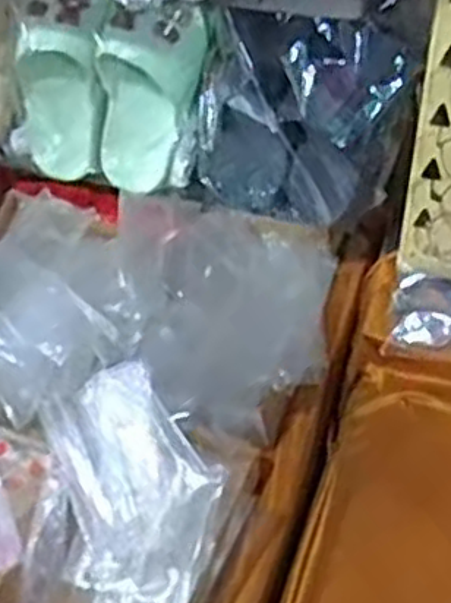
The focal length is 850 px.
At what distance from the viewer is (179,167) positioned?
2.864 feet

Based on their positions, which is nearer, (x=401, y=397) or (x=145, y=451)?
(x=145, y=451)

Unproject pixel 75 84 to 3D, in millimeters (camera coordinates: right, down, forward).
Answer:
(-146, -213, 885)

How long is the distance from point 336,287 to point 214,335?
0.189m

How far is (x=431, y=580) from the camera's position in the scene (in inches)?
31.59

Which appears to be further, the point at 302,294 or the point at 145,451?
the point at 302,294

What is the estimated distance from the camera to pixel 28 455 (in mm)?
854

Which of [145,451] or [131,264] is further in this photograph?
[131,264]

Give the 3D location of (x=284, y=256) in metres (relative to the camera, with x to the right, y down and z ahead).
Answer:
(0.061, -0.044, 0.865)

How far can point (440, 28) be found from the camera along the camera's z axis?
0.735m

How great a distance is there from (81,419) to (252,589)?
0.217m

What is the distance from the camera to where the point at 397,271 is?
0.876 meters

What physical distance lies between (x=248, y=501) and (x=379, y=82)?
0.393 m

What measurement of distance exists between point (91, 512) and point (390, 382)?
0.338 meters

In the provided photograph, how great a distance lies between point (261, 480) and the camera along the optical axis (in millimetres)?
791

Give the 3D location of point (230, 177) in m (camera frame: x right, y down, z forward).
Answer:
(0.007, -0.120, 0.856)

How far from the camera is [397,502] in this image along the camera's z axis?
2.679 feet

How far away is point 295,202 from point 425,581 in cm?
39.5

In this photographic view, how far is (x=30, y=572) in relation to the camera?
0.739 metres

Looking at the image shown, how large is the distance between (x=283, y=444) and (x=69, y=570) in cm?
22.8

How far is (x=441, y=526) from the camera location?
0.805 meters
